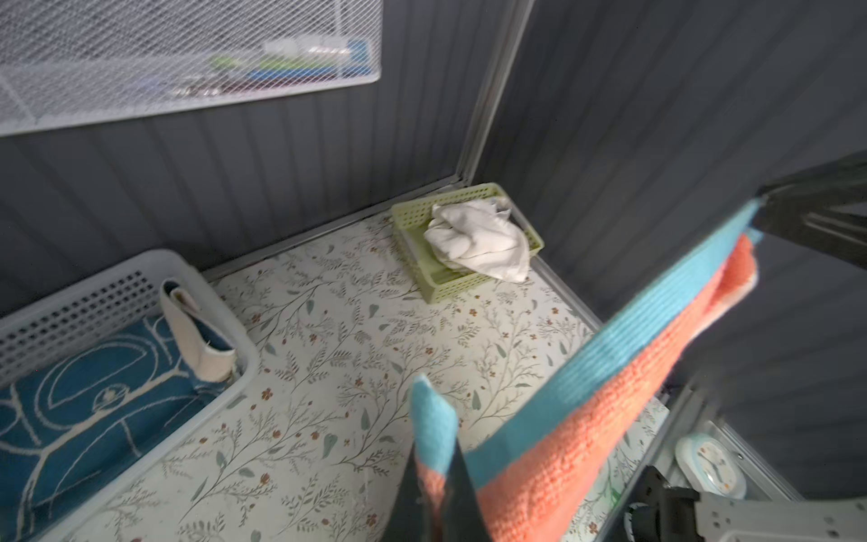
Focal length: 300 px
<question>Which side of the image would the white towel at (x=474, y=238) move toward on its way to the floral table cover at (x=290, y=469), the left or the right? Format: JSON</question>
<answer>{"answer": "left"}</answer>
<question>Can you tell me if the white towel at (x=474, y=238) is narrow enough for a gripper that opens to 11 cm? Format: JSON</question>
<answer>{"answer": false}</answer>
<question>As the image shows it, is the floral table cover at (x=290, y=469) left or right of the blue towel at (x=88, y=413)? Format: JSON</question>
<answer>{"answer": "right"}</answer>
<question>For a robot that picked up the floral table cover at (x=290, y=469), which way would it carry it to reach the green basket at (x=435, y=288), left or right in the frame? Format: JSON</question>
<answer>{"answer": "right"}</answer>
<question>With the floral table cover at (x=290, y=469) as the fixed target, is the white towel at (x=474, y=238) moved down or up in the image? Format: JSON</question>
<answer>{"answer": "down"}</answer>
